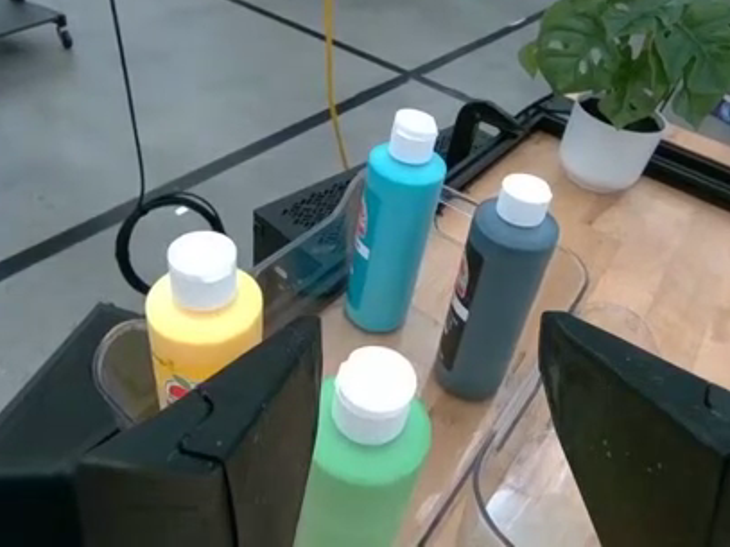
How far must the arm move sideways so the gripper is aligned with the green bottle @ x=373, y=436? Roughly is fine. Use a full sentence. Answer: Centering the tool tip on the green bottle @ x=373, y=436 calls for a sideways translation of 10 mm to the left.
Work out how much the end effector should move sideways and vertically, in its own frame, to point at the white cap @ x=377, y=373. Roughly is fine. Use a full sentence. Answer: The gripper should go 9 mm to the left and 59 mm down.
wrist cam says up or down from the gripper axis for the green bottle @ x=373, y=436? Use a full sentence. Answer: Seen from the hand camera, aiming at the green bottle @ x=373, y=436 calls for a shift down.
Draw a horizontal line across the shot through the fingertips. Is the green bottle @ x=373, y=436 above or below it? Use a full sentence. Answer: The green bottle @ x=373, y=436 appears below the fingertips in the shot.
